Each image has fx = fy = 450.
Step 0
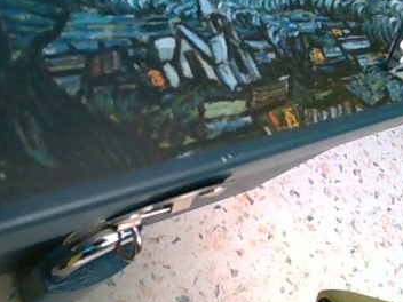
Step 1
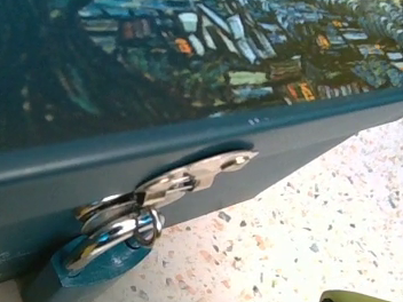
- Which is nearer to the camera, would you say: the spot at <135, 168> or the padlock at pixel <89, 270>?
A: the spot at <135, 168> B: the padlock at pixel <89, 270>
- A
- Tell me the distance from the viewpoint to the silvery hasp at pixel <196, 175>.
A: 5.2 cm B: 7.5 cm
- B
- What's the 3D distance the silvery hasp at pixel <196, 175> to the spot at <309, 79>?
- 2.8 cm
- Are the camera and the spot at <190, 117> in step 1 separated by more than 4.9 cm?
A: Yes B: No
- A
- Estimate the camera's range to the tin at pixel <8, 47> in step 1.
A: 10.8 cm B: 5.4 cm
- B
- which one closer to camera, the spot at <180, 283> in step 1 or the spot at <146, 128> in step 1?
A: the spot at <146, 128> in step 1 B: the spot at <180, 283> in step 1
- A
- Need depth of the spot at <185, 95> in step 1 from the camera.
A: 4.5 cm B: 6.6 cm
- B
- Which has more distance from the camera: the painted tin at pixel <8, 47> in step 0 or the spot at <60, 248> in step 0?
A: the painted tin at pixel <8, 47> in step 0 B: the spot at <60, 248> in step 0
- B
